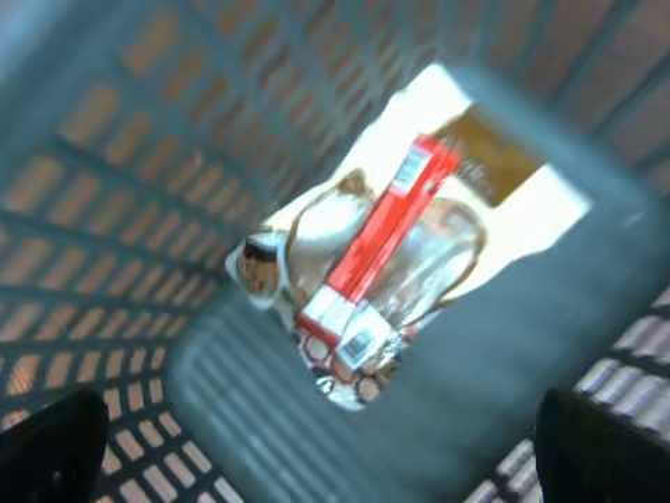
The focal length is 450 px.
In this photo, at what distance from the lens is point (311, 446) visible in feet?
1.088

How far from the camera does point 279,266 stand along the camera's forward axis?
1.085 ft

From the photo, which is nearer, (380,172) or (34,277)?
(34,277)

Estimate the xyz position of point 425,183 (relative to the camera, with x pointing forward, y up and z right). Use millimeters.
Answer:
(318, 47, 62)

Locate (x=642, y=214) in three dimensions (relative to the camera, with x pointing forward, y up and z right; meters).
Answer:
(0.308, 0.025, 0.204)

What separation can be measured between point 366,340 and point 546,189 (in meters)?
0.162

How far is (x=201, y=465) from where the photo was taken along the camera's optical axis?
313 millimetres

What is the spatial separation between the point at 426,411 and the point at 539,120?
21.8 cm

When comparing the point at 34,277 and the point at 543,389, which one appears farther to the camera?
the point at 543,389

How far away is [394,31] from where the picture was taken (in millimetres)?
279

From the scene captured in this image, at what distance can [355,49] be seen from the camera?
0.865ft

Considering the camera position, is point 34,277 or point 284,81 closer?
point 34,277

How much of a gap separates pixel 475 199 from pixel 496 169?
2.6 centimetres

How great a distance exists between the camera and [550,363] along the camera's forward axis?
311 mm

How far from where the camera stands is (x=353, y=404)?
316 mm

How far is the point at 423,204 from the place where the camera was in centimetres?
31.7

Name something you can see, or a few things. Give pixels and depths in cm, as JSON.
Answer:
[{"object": "red label", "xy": [376, 259], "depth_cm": 31.2}]

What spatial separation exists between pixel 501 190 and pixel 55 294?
0.281 m
